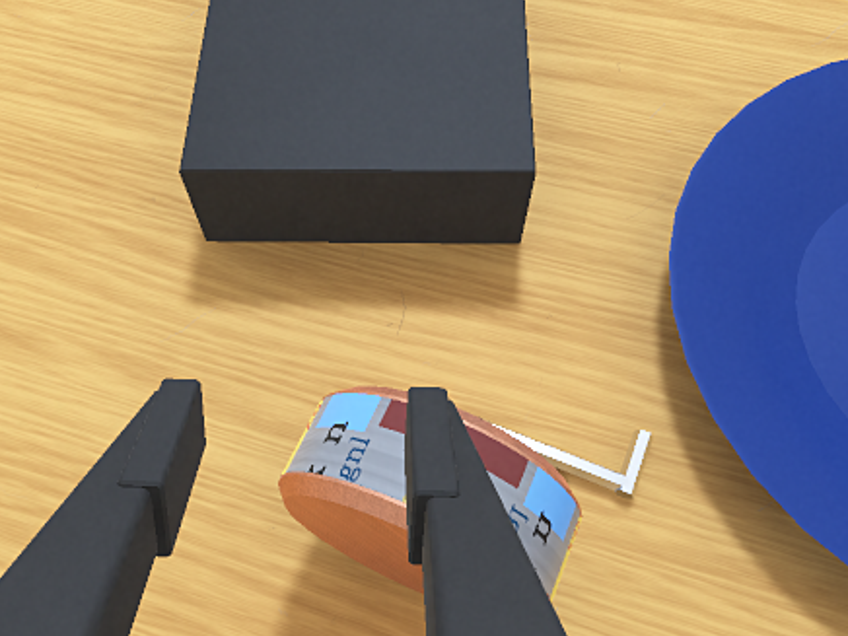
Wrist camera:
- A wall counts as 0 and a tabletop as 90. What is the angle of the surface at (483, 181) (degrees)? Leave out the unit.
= 2
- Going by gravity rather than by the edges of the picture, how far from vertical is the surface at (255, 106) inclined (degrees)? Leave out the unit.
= 90
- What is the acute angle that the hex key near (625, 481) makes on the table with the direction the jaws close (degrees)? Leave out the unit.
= 23
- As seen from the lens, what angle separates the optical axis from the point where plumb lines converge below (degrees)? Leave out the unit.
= 28
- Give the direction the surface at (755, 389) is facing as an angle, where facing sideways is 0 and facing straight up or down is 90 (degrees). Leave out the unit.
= 68
